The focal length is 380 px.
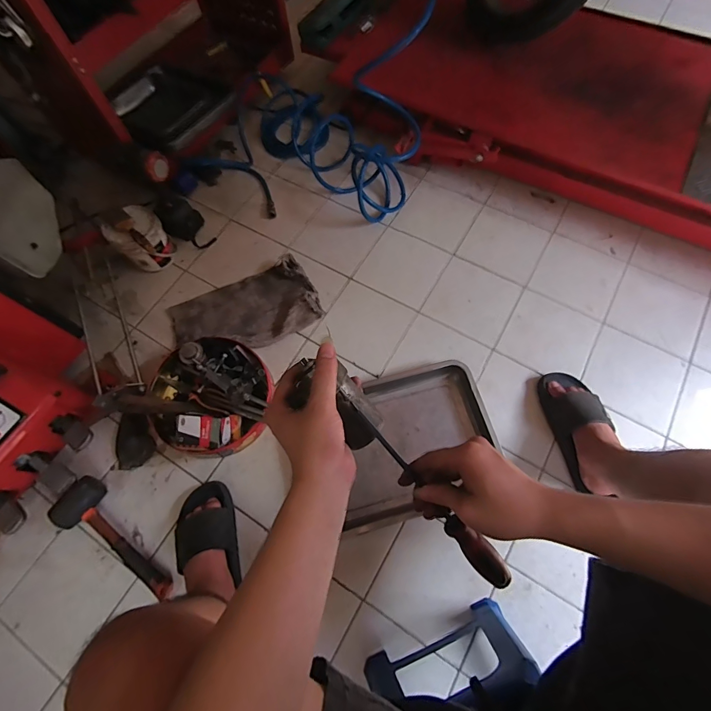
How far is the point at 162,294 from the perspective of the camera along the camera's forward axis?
3.192ft

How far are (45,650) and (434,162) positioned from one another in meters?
1.383

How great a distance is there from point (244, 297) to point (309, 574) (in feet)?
2.475

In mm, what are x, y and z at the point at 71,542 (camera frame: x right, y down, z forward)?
(-560, 367, 749)

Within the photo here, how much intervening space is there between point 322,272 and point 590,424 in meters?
0.688

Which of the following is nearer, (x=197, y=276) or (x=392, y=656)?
(x=392, y=656)

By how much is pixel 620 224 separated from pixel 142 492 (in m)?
1.343

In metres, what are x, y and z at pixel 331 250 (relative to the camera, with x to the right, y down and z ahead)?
(-0.066, -0.275, 0.986)

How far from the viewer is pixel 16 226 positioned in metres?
0.724

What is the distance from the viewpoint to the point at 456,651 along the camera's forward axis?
693 millimetres

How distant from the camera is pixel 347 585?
0.731 m

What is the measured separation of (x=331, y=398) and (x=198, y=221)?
0.890 meters

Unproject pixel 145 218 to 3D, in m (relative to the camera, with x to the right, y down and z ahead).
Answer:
(-0.513, -0.334, 0.915)

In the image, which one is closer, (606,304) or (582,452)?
(582,452)

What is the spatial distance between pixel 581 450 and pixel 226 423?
0.712 m

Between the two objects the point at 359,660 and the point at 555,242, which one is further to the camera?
the point at 555,242

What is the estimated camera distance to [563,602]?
71.0 centimetres

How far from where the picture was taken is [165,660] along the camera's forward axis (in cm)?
27.5

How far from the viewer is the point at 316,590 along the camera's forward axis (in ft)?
0.980

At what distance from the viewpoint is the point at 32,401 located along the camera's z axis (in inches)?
26.02

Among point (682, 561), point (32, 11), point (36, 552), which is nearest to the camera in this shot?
point (682, 561)

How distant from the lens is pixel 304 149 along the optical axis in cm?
111.2

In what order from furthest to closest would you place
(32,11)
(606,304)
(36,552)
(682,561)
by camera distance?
(606,304)
(36,552)
(32,11)
(682,561)
